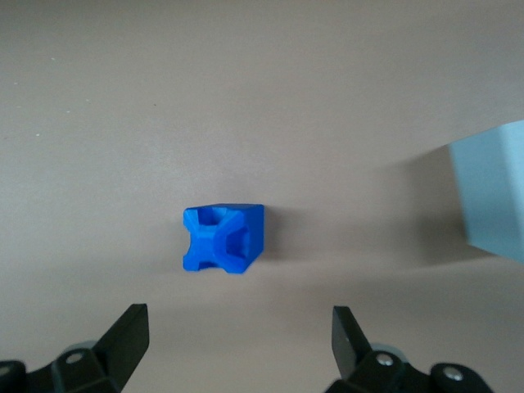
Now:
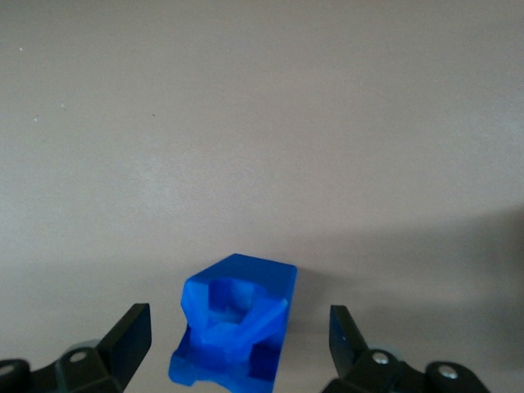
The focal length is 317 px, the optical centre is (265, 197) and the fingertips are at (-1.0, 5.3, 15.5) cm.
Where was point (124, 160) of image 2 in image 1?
[135, 139]
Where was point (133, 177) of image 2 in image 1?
[142, 151]
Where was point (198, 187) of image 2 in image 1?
[190, 155]
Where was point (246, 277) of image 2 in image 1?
[221, 206]
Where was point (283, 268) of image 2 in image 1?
[253, 206]
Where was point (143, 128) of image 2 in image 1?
[148, 114]
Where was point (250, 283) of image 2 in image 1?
[223, 207]
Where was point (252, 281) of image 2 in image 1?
[224, 206]
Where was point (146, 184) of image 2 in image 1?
[153, 155]
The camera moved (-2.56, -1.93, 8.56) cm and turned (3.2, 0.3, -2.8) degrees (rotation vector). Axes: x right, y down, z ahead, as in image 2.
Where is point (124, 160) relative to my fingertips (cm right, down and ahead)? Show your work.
Same point in image 1: (135, 139)
Lens distortion: small
With the camera's turn undone = (135, 139) rotated by (-3.2, -0.3, 2.8) degrees = (137, 151)
Parallax in x = 137 − 124 = 13 px
Pixels from centre = 137 − 265 = -128 px
Depth = (focal length × move right − pixels from centre × move ahead) ÷ parallax = (317 × (-2.56) − (-128) × 8.56) ÷ 13 = (-811.52 − (-1095.68)) ÷ 13 = 284.16 ÷ 13 = 21.9 cm
Right of the camera = (x − centre x) × depth ÷ focal length = (124 − 265) × 21.9 ÷ 317 = -9.7 cm
Down from the camera = (y − centre y) × depth ÷ focal length = (160 − 197) × 21.9 ÷ 317 = -2.6 cm
Offset = (right, down, depth) − fingertips = (-9.7, -2.6, 21.9) − (-1.0, 5.3, 15.5) = (-8.7, -7.9, 6.4) cm
Between the fingers? no
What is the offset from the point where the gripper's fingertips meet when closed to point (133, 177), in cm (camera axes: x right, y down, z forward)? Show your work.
Same point in image 1: (142, 151)
Lens distortion: small
With the camera's turn undone = (142, 151) rotated by (-3.2, -0.3, 2.8) degrees = (143, 163)
Parallax in y = 163 − 177 = -14 px
Pixels from centre = 163 − 197 = -34 px
Depth = (focal length × move down − pixels from centre × move ahead) ÷ parallax = (317 × (-1.93) − (-34) × 8.56) ÷ (-14) = (-611.81 − (-291.04)) ÷ (-14) = -320.77 ÷ (-14) = 22.9 cm
Right of the camera ≈ -9.7 cm
Down from the camera ≈ -1.4 cm
Offset = (right, down, depth) − fingertips = (-9.7, -1.4, 22.9) − (-1.0, 5.3, 15.5) = (-8.7, -6.7, 7.4) cm
Between the fingers? no
